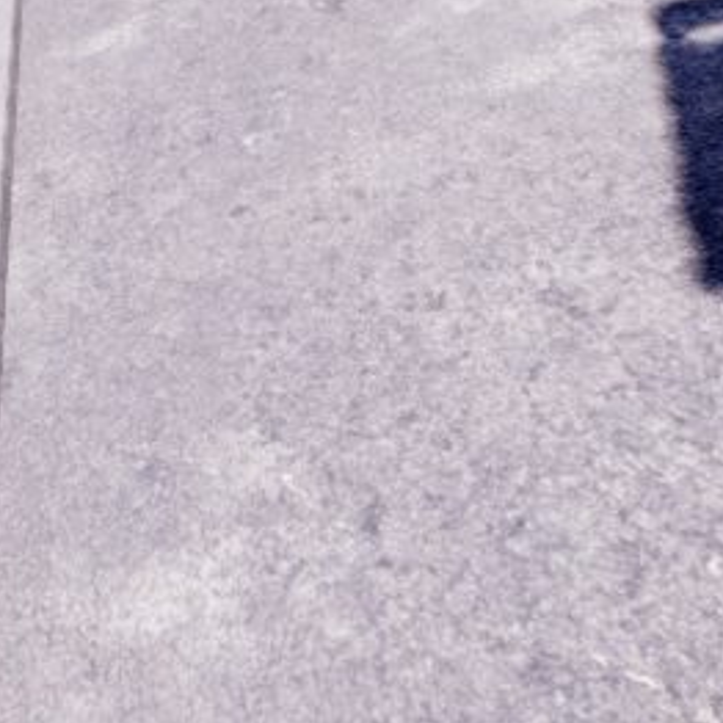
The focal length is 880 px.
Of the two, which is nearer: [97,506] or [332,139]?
[97,506]

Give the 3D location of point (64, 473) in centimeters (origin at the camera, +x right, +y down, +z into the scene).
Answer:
(-132, 50, 380)

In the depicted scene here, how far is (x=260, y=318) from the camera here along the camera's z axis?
4.14 m

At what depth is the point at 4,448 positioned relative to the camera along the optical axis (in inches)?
156

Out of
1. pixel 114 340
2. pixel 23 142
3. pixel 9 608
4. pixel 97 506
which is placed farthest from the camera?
pixel 23 142

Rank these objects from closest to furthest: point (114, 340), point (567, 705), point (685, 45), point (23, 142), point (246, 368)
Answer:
point (567, 705), point (246, 368), point (114, 340), point (685, 45), point (23, 142)

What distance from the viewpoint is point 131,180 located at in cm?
510

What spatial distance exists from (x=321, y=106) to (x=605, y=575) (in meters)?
3.09

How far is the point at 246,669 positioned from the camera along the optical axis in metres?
3.12

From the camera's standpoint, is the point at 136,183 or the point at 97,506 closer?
the point at 97,506

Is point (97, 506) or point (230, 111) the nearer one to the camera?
point (97, 506)

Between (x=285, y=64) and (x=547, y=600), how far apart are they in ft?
12.1

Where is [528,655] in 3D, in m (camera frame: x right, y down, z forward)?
(0.47, 0.89, 3.00)

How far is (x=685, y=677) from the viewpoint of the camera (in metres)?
2.90

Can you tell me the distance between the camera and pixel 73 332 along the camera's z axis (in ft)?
14.3

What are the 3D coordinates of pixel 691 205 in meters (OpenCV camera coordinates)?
(1.30, -0.67, 4.03)

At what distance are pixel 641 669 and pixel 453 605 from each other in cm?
55

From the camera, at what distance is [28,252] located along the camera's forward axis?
4.89 meters

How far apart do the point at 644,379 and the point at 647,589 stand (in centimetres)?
81

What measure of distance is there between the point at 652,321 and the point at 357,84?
2.34 m

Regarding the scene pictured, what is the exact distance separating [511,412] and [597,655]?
918mm

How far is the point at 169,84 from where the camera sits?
5703 millimetres

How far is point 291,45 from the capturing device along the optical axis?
562 centimetres
